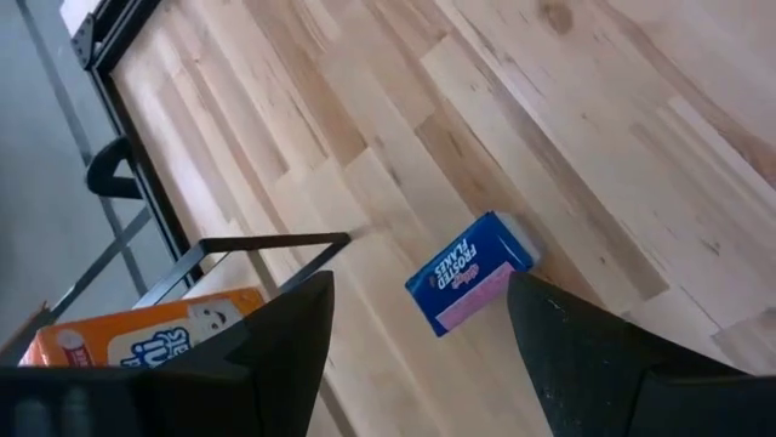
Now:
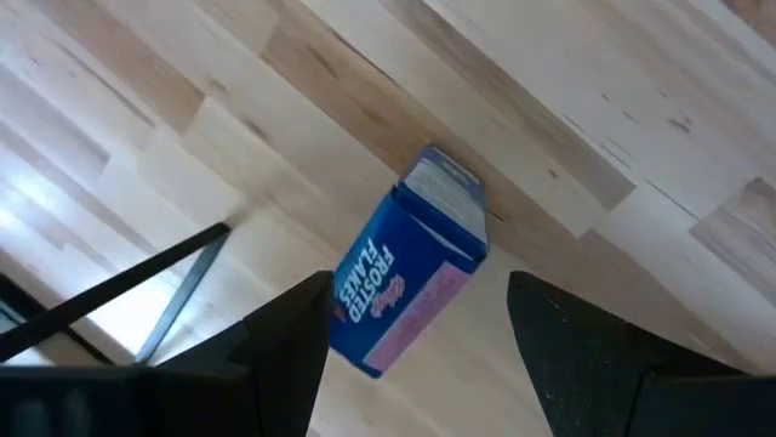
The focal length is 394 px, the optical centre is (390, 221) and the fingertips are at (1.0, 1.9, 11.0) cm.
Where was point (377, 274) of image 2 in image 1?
[463, 261]
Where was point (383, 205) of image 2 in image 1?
[479, 221]
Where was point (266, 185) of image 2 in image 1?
[386, 214]
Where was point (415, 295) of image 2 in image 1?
[482, 279]
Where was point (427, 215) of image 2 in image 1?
[503, 233]
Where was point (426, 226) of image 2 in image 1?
[501, 239]
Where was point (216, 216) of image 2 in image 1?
[343, 227]
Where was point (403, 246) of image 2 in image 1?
[484, 247]
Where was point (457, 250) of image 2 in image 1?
[515, 257]
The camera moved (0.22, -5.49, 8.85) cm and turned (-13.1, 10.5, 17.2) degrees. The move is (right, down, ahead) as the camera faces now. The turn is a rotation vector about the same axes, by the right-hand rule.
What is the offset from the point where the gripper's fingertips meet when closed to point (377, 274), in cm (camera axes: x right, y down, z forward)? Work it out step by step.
Match in image 1: (463, 261)
Lens distortion: small
Without the rotation = (463, 261) rotated by (13.1, -10.5, -17.2) degrees = (386, 159)
Shift in y = 159 - 274 = -115 px
Pixels from centre = 159 - 221 = -62 px
Depth = (focal length × move down - pixels from centre × move ahead) / shift = (394 × (-5.49) - (-62) × 8.85) / (-115) = (-2163.06 - (-548.7)) / (-115) = -1614.36 / (-115) = 14.0 cm
Right of the camera = (x - centre x) × depth / focal length = (377 - 390) × 14.0 / 394 = -0.5 cm
Down from the camera = (y - centre y) × depth / focal length = (274 - 221) × 14.0 / 394 = 1.9 cm
From the fingertips = (right, down, depth) - fingertips = (-0.5, 1.9, 14.0) - (1.0, 1.9, 11.0) = (-1.5, 0.0, 3.0) cm
Between the fingers? no
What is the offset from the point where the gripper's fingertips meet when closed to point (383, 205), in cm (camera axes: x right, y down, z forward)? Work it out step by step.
Match in image 1: (479, 221)
Lens distortion: small
Without the rotation = (479, 221) rotated by (13.1, -10.5, -17.2) degrees = (390, 115)
Shift in y = 115 - 205 = -90 px
Pixels from centre = 115 - 221 = -106 px
Depth = (focal length × move down - pixels from centre × move ahead) / shift = (394 × (-5.49) - (-106) × 8.85) / (-90) = (-2163.06 - (-938.1)) / (-90) = -1224.96 / (-90) = 13.6 cm
Right of the camera = (x - centre x) × depth / focal length = (383 - 390) × 13.6 / 394 = -0.2 cm
Down from the camera = (y - centre y) × depth / focal length = (205 - 221) × 13.6 / 394 = -0.6 cm
From the fingertips = (right, down, depth) - fingertips = (-0.2, -0.6, 13.6) - (1.0, 1.9, 11.0) = (-1.2, -2.5, 2.6) cm
Between the fingers? no
